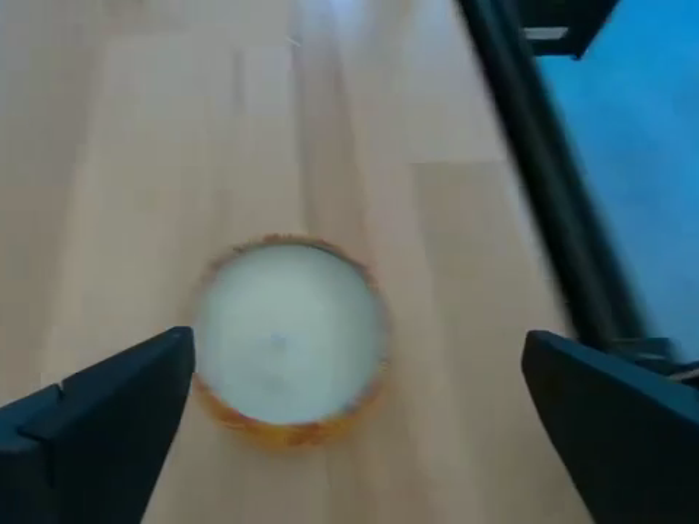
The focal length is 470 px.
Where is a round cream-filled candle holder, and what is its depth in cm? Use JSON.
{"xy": [287, 408], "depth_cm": 12.6}
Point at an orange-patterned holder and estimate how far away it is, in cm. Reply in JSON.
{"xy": [274, 435], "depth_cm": 12.7}
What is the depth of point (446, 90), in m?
0.237
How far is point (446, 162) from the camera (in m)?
0.214
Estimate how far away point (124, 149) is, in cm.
20.8
